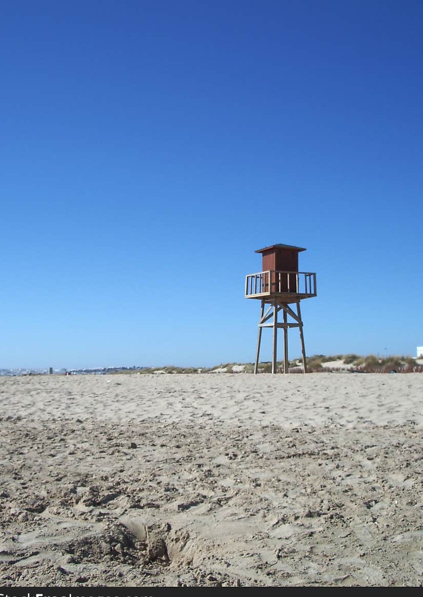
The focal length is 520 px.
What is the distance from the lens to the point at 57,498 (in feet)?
16.3

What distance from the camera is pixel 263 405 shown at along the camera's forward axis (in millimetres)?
9994

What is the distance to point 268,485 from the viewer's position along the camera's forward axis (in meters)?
5.26

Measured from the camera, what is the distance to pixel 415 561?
3.64 metres

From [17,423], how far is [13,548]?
5.73m

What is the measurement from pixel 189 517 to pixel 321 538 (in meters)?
1.18

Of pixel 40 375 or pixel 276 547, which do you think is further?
pixel 40 375

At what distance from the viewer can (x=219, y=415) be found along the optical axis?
9191 millimetres

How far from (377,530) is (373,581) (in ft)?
3.04

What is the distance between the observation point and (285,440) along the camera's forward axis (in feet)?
23.2

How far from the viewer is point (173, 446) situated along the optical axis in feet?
22.7

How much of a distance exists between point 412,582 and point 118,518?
2444 millimetres

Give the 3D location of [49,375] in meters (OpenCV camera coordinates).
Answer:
(-6.69, 3.17, 21.39)

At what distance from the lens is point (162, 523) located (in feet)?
14.6

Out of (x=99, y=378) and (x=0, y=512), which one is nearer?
(x=0, y=512)

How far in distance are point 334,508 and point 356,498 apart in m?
0.39

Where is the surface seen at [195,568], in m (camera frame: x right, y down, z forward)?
(-0.11, 1.91, 3.65)

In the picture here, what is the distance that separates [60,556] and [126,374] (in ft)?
61.7

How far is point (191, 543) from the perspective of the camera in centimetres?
410

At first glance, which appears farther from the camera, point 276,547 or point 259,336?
point 259,336

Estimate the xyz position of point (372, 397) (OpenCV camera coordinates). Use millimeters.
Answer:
(3265, 2011, 10462)
